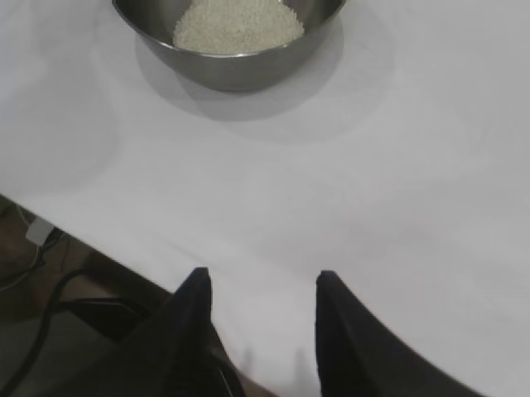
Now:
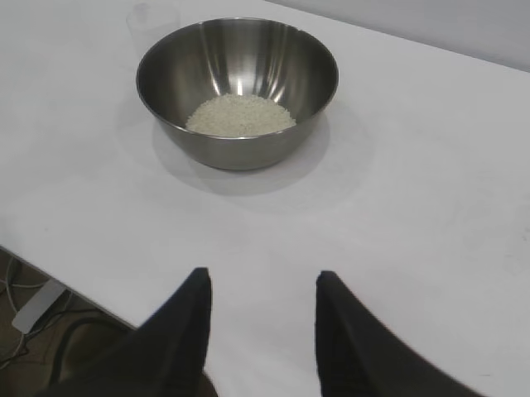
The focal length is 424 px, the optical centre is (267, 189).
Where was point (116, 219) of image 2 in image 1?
[102, 152]
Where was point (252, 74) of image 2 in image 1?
out of view
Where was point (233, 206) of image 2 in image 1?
[233, 133]
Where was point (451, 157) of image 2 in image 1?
[487, 64]
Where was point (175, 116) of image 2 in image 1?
[159, 24]
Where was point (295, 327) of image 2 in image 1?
[303, 270]
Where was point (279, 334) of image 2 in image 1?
[287, 277]
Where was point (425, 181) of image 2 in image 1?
[454, 96]
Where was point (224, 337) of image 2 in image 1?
[229, 282]
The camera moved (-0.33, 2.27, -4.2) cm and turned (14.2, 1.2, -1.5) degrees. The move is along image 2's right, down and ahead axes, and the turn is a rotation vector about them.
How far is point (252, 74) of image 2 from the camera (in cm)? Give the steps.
Same point in image 1: out of view, so can't triangulate
Depth ≈ 43.8 cm
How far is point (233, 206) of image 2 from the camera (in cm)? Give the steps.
Same point in image 1: (233, 133)
Lens distortion: small
Without the rotation = (233, 133) rotated by (-14.2, -1.2, 1.5) degrees = (224, 238)
Disparity in y = 238 - 206 = 32 px
Pixels from centre = 238 - 189 = 49 px
Depth = (focal length · move down - pixels from centre · move ahead) / disparity = (424 · 2.27 - 49 · (-4.2)) / 32 = (962.48 - (-205.8)) / 32 = 1168.28 / 32 = 36.5 cm
